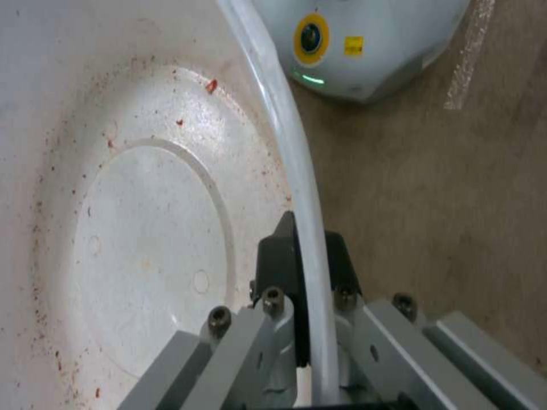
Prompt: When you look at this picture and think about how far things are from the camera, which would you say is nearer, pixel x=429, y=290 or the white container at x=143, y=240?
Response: white container at x=143, y=240

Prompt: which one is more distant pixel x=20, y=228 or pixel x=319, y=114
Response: pixel x=319, y=114

